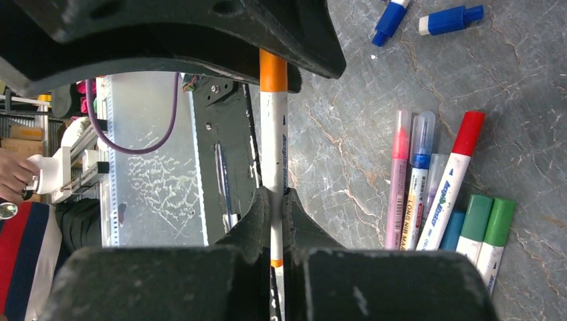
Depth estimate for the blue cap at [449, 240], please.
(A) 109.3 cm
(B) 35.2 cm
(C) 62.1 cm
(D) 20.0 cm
(D)
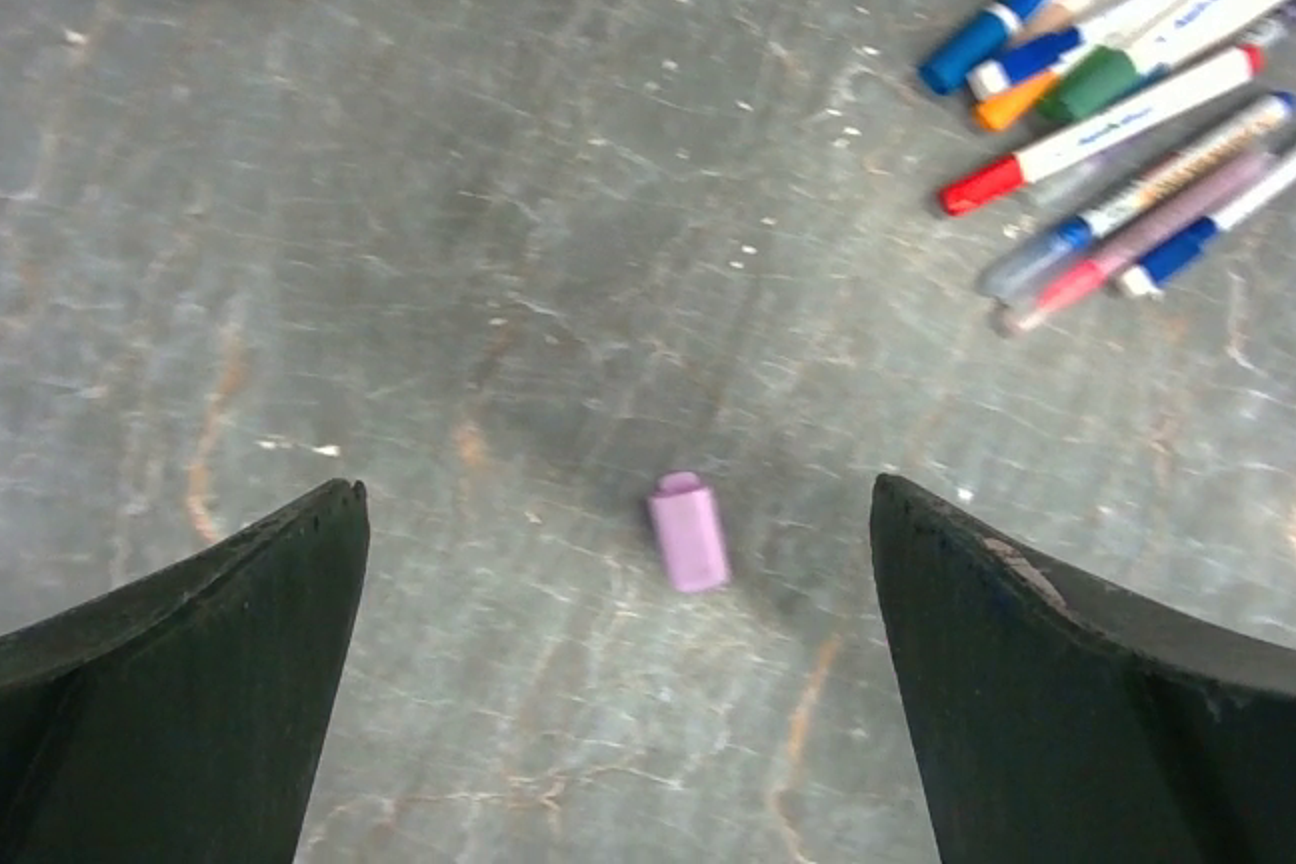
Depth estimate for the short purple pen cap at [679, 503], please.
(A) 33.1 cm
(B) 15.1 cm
(A)
